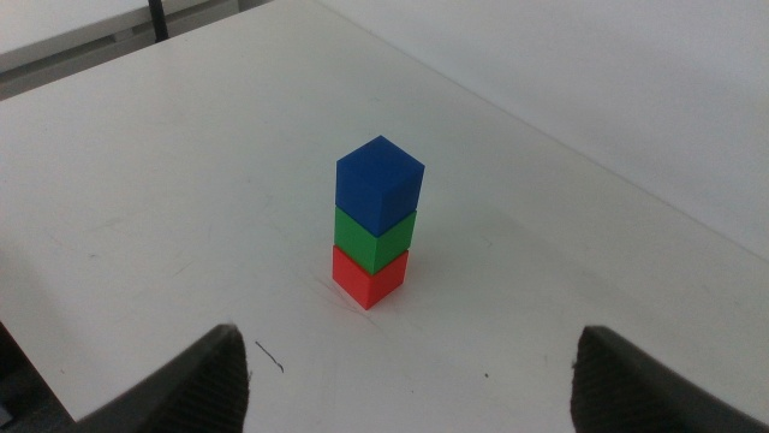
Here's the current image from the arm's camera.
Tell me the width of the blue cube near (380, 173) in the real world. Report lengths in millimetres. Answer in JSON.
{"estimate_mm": 72}

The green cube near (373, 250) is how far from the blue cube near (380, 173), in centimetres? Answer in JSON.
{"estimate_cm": 7.0}

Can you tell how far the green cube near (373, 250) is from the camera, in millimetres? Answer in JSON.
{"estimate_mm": 451}

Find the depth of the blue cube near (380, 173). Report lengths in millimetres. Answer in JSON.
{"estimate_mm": 417}

